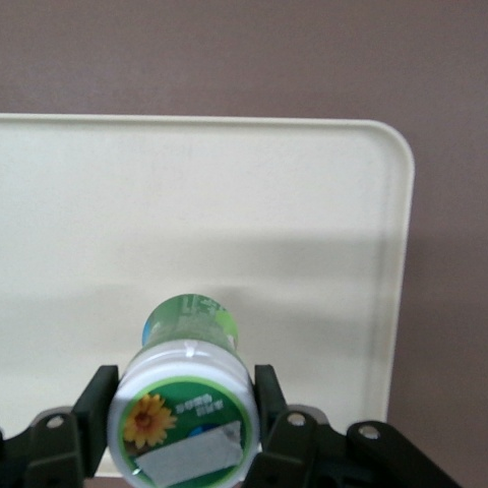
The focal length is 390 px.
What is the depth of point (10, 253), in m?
0.280
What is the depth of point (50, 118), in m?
0.258
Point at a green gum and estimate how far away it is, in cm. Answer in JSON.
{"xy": [187, 330], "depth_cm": 15.5}
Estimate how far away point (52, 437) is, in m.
0.098
